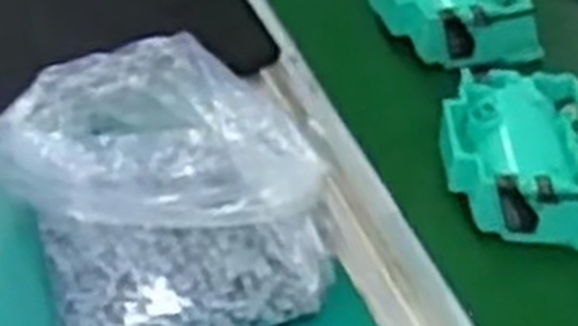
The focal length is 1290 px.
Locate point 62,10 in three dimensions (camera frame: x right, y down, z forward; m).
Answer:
(-0.115, -0.077, 0.652)

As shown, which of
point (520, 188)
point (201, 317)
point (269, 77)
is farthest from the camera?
point (269, 77)

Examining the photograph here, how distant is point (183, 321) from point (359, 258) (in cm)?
8.4

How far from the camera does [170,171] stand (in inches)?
19.41

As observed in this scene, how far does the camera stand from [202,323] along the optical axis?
493 millimetres

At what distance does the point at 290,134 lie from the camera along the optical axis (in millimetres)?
542

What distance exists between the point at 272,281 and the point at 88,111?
0.115 m

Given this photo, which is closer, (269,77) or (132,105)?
(132,105)

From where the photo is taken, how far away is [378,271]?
0.536 m

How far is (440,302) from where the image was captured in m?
0.544

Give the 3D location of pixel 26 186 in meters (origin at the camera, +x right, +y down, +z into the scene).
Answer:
(-0.105, 0.009, 0.518)

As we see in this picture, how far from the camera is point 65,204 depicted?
51.0 centimetres

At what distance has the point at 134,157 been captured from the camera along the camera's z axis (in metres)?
0.498

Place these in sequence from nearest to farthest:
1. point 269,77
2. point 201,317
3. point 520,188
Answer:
point 201,317 < point 520,188 < point 269,77

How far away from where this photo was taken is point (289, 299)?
0.505 m

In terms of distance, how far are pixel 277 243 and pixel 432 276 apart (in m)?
0.076

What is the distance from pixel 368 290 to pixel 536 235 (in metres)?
0.087

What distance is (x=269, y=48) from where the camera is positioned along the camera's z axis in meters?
0.638

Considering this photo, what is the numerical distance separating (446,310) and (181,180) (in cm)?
12.8

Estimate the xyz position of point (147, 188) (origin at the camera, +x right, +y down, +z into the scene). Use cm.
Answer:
(-5.5, 1.0, 50.0)

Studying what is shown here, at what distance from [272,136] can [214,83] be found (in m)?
0.042

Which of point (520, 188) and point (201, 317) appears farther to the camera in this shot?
point (520, 188)
